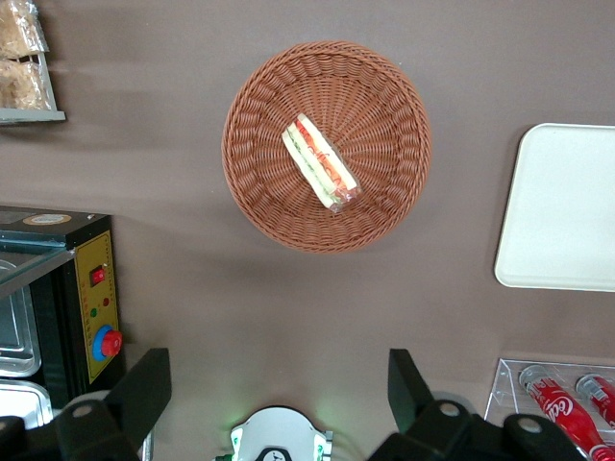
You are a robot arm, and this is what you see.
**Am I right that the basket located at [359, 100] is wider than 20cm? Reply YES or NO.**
YES

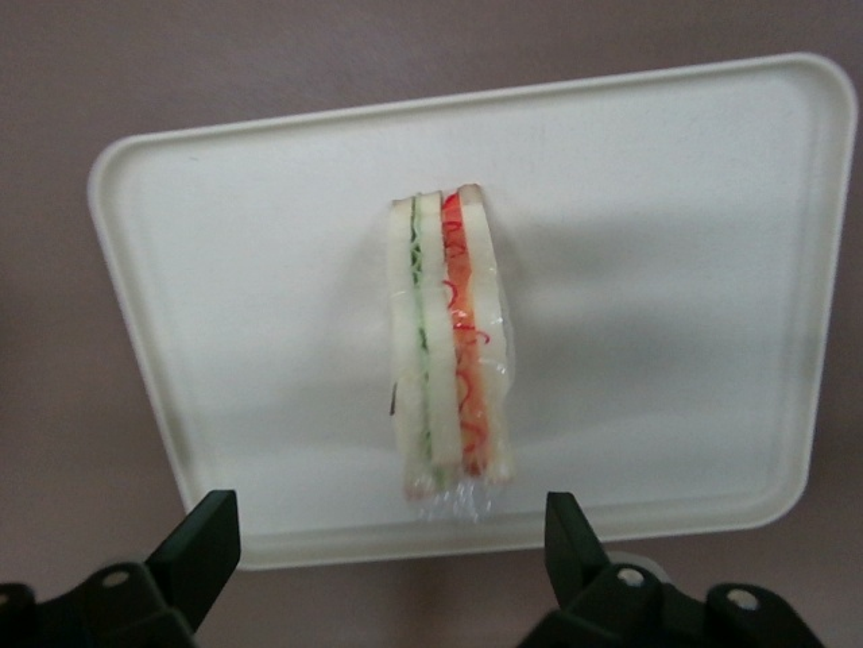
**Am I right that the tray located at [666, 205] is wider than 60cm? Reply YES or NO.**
NO

